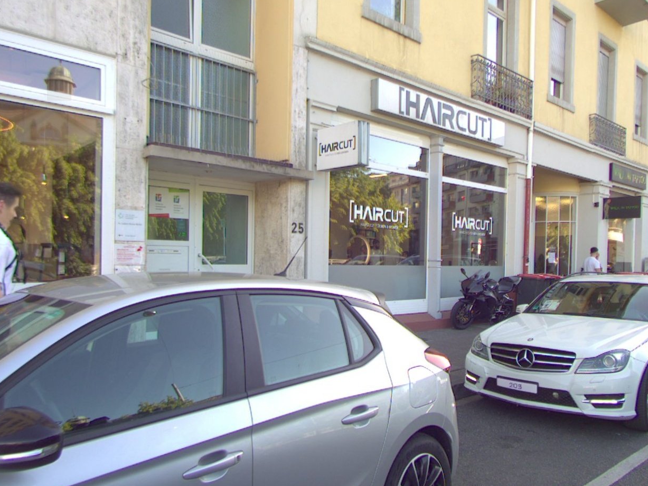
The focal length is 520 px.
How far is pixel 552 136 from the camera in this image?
13.2 meters

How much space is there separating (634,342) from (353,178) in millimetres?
11545

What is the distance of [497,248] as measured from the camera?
40.4ft

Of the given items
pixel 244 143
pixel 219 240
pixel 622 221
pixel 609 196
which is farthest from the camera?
pixel 622 221

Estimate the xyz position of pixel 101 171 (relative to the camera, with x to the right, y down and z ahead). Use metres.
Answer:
(-2.54, -0.78, 5.96)

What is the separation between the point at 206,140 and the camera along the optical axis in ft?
25.7

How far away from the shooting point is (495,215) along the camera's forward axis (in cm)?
1229

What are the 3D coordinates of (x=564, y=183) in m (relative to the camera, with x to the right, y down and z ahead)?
(6.99, -1.67, 15.45)

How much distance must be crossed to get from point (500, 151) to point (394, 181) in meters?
4.92

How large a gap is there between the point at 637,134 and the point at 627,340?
14695mm

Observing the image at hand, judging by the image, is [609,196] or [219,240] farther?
[609,196]

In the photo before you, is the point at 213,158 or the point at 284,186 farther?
the point at 284,186

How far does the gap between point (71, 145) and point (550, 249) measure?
1515 centimetres

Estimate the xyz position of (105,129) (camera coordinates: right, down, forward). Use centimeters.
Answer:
(-251, -126, 602)

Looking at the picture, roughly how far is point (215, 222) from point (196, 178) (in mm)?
1823

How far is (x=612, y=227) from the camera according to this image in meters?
19.1

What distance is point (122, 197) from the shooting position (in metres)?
6.10

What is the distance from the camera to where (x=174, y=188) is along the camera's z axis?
24.4ft

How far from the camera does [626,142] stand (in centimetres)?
1625

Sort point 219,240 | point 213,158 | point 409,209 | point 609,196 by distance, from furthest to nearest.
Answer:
point 609,196 > point 409,209 > point 219,240 > point 213,158

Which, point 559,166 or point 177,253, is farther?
point 559,166

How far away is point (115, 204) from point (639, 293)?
6.31 m

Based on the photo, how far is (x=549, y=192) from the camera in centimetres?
1556
